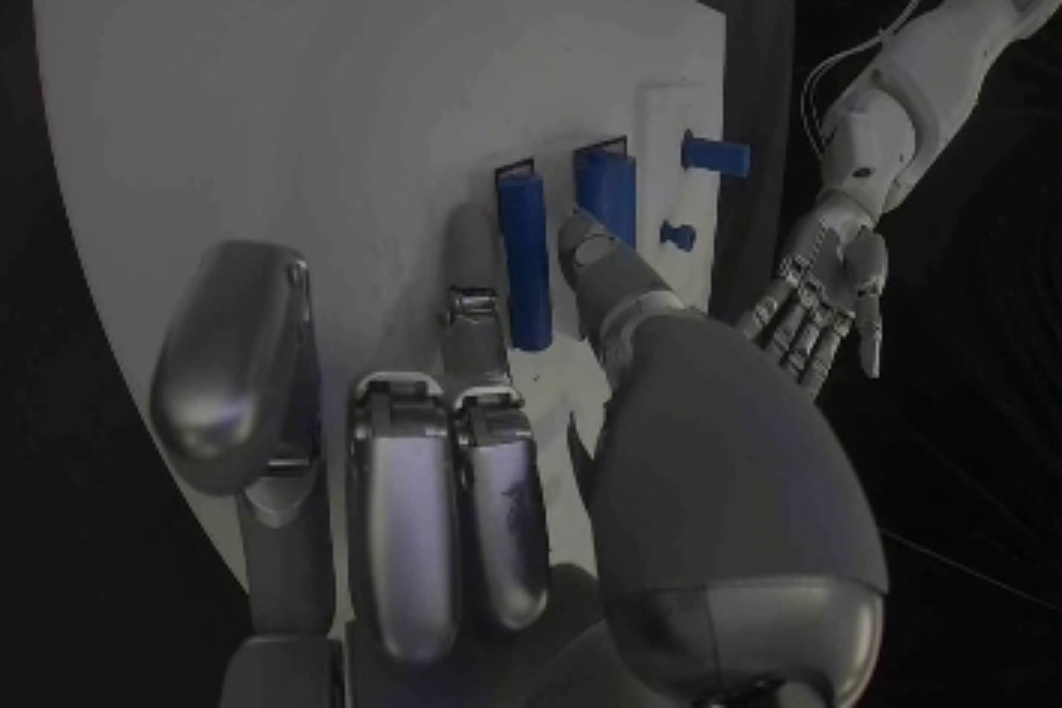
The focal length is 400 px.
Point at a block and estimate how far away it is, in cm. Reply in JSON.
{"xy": [598, 187], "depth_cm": 16.3}
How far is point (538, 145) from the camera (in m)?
0.165
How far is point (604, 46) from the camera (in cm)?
18.3
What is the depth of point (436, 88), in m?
0.123
